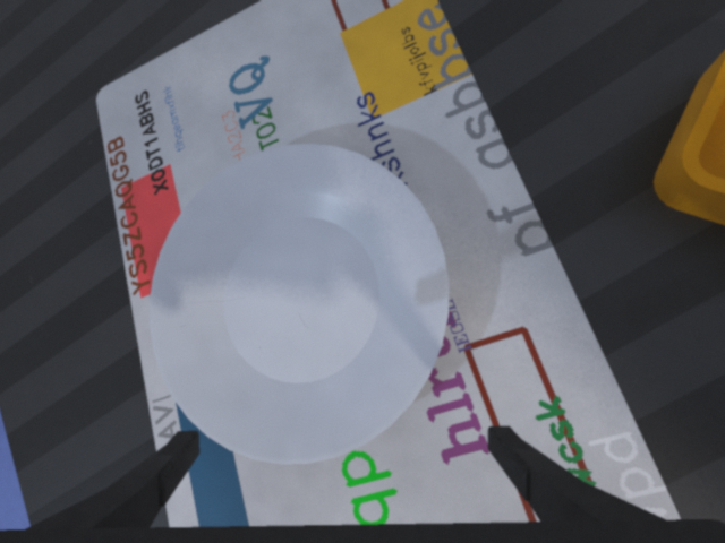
- Tell me the distance from the viewpoint to the plate @ (299, 303). Answer in centimetres.
- 22.4 cm
- Could you tell me how far apart the spot at (634, 50) and the plate @ (299, 303) really are, in centimetres?
- 21.2 cm
- depth check: the spot at (288, 496) beyond the spot at (65, 240)? True or false?
- false
- Looking at this photo, what's the depth of the spot at (634, 50), in centimetres?
- 21.2 cm
